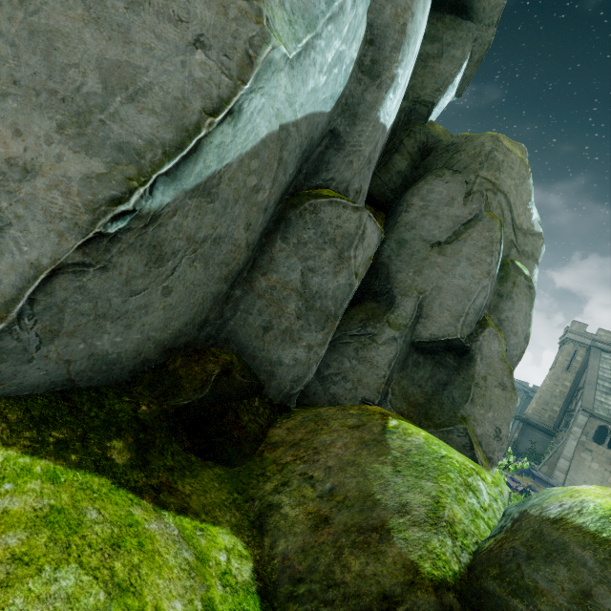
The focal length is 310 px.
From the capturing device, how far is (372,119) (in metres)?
5.20

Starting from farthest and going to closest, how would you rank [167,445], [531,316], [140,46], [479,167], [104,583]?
[479,167]
[531,316]
[167,445]
[140,46]
[104,583]

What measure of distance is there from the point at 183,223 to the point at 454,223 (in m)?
6.14

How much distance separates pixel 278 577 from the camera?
2.41 meters

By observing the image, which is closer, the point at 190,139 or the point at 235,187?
the point at 190,139

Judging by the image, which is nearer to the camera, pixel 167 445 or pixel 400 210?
pixel 167 445

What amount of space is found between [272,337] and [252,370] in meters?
0.59

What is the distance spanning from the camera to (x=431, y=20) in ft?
26.6

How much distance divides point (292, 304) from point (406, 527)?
3055 millimetres

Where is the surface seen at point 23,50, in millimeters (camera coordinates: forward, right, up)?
(2268, -2094, 1896)

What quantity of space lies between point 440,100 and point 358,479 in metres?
9.91

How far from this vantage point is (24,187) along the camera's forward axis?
2254 mm

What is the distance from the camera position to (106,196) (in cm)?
235

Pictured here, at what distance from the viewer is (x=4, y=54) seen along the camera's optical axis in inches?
88.4

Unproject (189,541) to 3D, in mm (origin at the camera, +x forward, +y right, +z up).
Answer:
(2320, -881, -1795)

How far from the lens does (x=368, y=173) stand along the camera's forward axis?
620 cm

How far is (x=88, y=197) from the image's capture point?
7.59ft

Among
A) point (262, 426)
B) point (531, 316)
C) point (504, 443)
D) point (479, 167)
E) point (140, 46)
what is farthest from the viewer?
point (479, 167)

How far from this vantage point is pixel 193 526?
247 cm

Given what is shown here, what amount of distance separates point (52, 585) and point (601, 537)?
10.5 feet

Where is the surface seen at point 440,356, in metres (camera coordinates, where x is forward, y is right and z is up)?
(6.43, 2.84, -1.08)

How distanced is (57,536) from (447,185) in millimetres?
8515

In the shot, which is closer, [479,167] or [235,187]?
[235,187]
